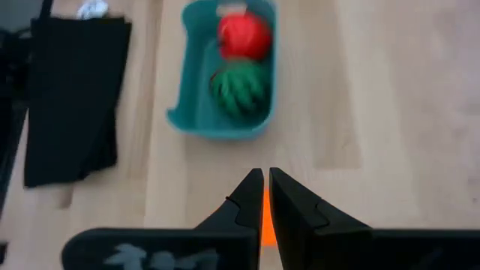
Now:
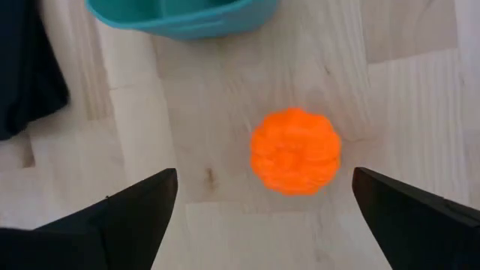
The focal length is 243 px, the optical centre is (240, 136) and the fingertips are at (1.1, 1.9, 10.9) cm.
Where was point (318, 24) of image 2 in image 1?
[287, 144]
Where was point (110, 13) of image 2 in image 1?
[177, 122]
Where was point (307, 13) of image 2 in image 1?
[281, 138]
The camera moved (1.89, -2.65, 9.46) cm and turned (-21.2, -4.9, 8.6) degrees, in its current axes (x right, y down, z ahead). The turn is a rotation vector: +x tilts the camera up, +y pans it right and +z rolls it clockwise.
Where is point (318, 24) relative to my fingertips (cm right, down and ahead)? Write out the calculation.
Match in image 1: (287, 144)
Lens distortion: small, but the parallax is too slight for a reliable depth
Depth by eye ≈ 15.2 cm
Right of the camera = (x - centre x) · depth / focal length = (318 - 240) · 15.2 / 243 = 4.9 cm
Down from the camera = (y - centre y) · depth / focal length = (24 - 136) · 15.2 / 243 = -7.0 cm
Offset = (right, down, depth) - fingertips = (4.9, -7.0, 15.2) - (1.1, 1.9, 10.9) = (3.8, -8.9, 4.3) cm
Between the fingers? no
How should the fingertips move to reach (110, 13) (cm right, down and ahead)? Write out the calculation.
Match in image 1: (177, 122)
Lens distortion: small
With the camera's turn undone = (177, 122) rotated by (21.2, 4.9, -8.6) degrees = (186, 36)
Shift in x = 186 - 110 = 76 px
Pixels from centre = 186 - 240 = -54 px
Depth = (focal length · move right - pixels from centre · move ahead) / shift = (243 · 1.89 - (-54) · 9.46) / 76 = (459.27 - (-510.84)) / 76 = 970.11 / 76 = 12.8 cm
Right of the camera ≈ -7.0 cm
Down from the camera ≈ -6.6 cm
Offset = (right, down, depth) - fingertips = (-7.0, -6.6, 12.8) - (1.1, 1.9, 10.9) = (-8.1, -8.5, 1.9) cm
Between the fingers? no
